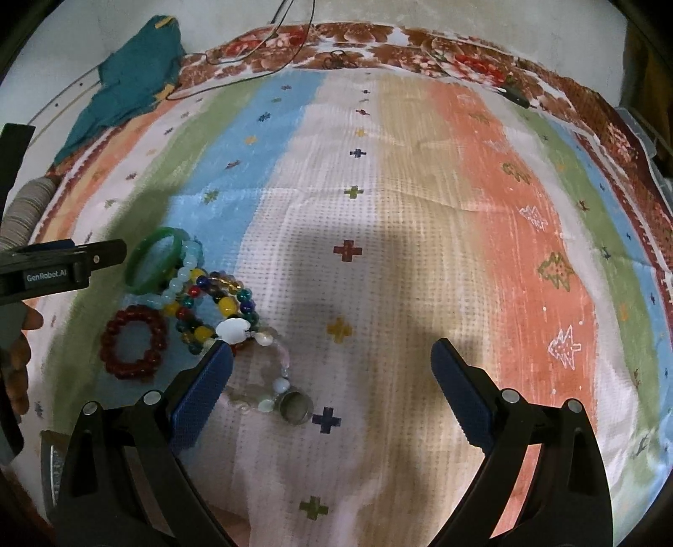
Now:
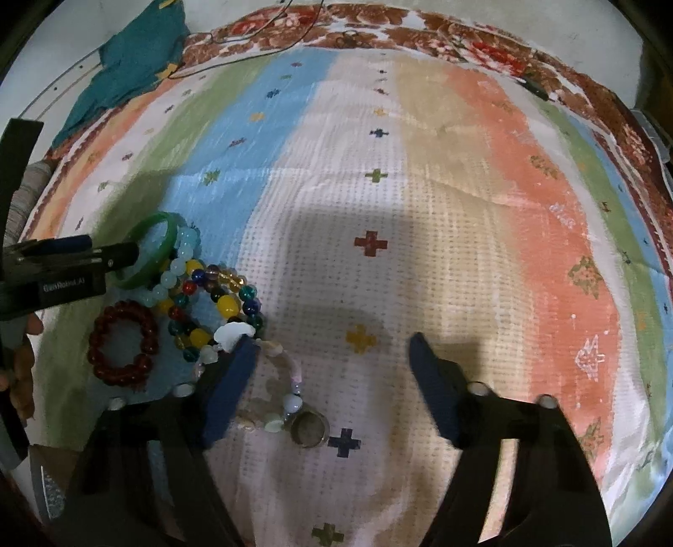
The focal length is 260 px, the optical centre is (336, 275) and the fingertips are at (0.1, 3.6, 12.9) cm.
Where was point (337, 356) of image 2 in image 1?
[319, 345]
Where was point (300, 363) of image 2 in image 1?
[288, 352]
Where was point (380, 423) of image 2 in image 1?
[358, 403]
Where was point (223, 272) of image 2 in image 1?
[223, 278]
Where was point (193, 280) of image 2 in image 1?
[197, 285]
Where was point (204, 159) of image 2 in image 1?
[204, 180]
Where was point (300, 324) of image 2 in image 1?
[289, 319]
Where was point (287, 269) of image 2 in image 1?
[277, 275]
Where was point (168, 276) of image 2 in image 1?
[175, 282]
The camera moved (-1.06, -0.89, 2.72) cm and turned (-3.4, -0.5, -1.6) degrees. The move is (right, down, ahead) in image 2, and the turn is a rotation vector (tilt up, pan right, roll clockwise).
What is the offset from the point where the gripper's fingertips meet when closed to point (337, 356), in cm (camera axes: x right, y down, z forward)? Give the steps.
Same point in image 1: (319, 345)
Lens distortion: small
With the camera's turn undone = (319, 345) rotated by (3.4, 0.5, 1.6) degrees = (320, 328)
Disparity in y = 328 - 356 = -28 px
Pixels from centre = 328 - 275 = 53 px
Depth = (focal length · move down - pixels from centre · move ahead) / disparity = (260 · (-0.89) - 53 · 2.72) / (-28) = (-231.4 - 144.16) / (-28) = -375.56 / (-28) = 13.4 cm
Right of the camera = (x - centre x) · depth / focal length = (337 - 336) · 13.4 / 260 = 0.1 cm
Down from the camera = (y - centre y) · depth / focal length = (356 - 275) · 13.4 / 260 = 4.2 cm
Offset = (right, down, depth) - fingertips = (0.1, 4.2, 13.4) - (0.1, 3.6, 12.9) = (0.0, 0.6, 0.5) cm
Between the fingers? yes
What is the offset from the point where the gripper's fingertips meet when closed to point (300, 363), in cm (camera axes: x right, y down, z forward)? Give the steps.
Same point in image 1: (288, 352)
Lens distortion: small
With the camera's turn undone = (288, 352) rotated by (3.4, 0.5, 1.6) degrees = (289, 334)
Disparity in y = 334 - 363 = -29 px
Pixels from centre = 334 - 275 = 59 px
Depth = (focal length · move down - pixels from centre · move ahead) / disparity = (260 · (-0.89) - 59 · 2.72) / (-29) = (-231.4 - 160.48) / (-29) = -391.88 / (-29) = 13.5 cm
Right of the camera ≈ -2.0 cm
Down from the camera ≈ 4.8 cm
Offset = (right, down, depth) - fingertips = (-2.0, 4.8, 13.5) - (0.1, 3.6, 12.9) = (-2.1, 1.2, 0.6) cm
Between the fingers? maybe
